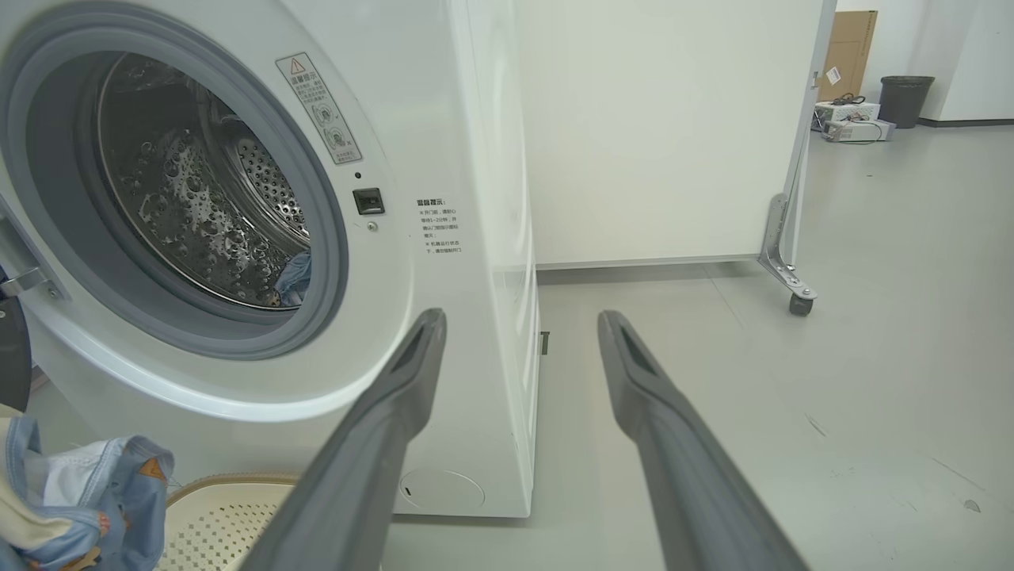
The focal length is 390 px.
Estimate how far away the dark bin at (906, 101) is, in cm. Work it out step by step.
True size ~ 28.2 cm
Endpoints: (905, 128), (907, 76)
Size in the image = sqrt((907 - 905)**2 + (128 - 76)**2) = 52 px
Depth = focal length * true size / size in the image = 390 * 28.2 / 52 = 211.5 cm
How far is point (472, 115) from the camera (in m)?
0.28
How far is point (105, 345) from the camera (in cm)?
44.5
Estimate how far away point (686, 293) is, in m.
1.00
